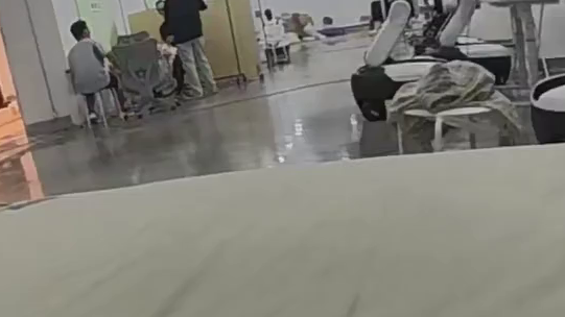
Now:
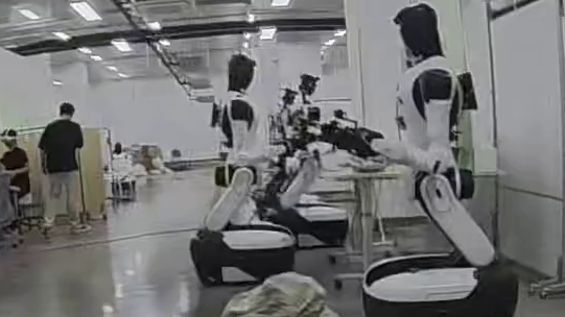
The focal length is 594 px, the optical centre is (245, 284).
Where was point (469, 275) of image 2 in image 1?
out of view
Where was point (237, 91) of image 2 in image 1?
out of view
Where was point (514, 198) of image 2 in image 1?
out of view
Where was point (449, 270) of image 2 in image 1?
out of view
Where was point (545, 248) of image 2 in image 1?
out of view
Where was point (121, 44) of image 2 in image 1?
out of view
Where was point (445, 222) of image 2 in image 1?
out of view
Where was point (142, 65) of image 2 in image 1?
out of view
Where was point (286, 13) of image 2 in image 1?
out of view
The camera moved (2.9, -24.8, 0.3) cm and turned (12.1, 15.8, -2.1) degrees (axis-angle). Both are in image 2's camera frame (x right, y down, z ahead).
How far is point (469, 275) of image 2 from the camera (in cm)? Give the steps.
Match in image 1: out of view, so can't triangulate
Depth ≈ 256.7 cm
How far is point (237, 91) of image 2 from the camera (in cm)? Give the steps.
Match in image 1: out of view, so can't triangulate
Depth ≈ 395.4 cm
